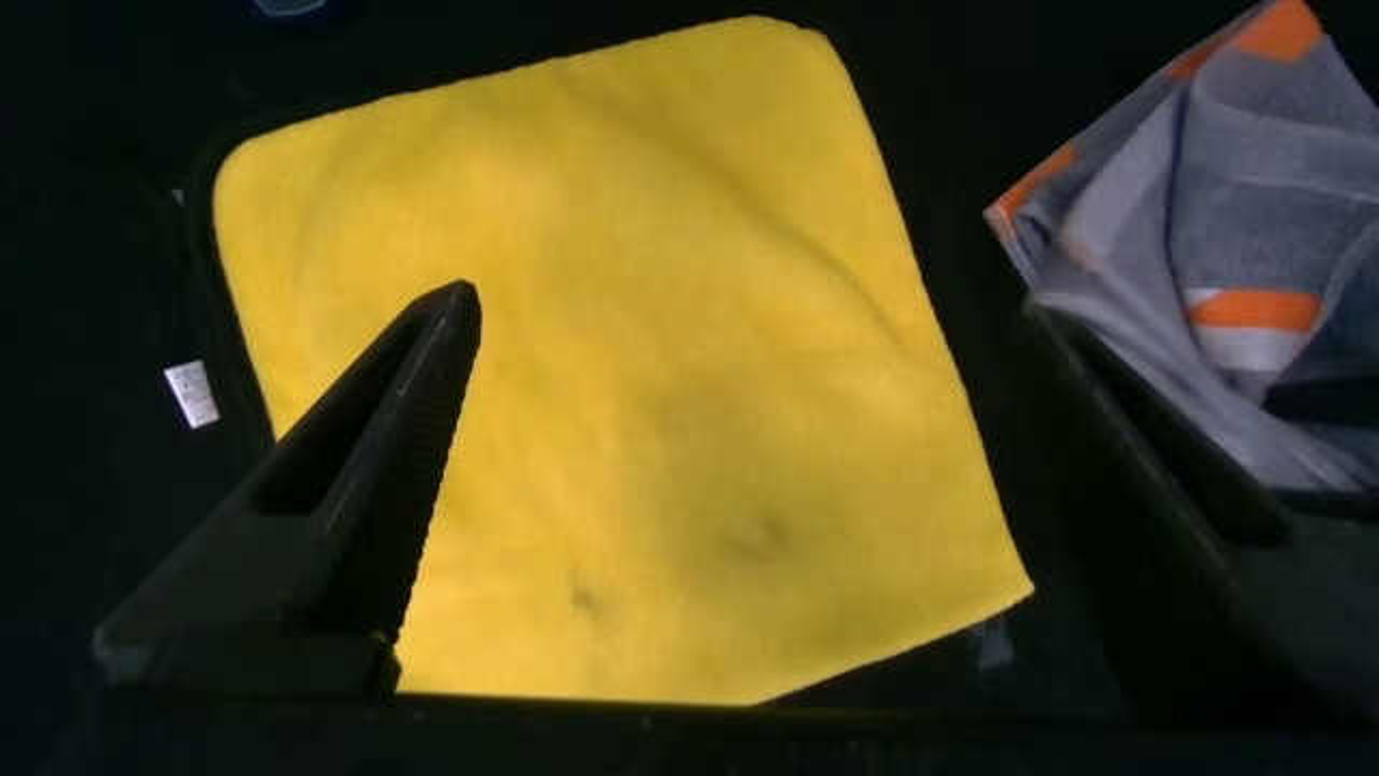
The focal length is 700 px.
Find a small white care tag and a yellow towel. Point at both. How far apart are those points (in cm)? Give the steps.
Small white care tag: at (190, 389), depth ≈ 26.5 cm
Yellow towel: at (625, 369), depth ≈ 27.7 cm
Gap across the image ≈ 16.7 cm
Depth gap = 27.7 − 26.5 = 1.2 cm
Distance = √(gap across the image² + depth gap²) = √(16.7² + 1.2²) = 16.7 cm
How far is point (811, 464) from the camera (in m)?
0.279
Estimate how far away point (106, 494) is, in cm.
26.0
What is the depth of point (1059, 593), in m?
0.290
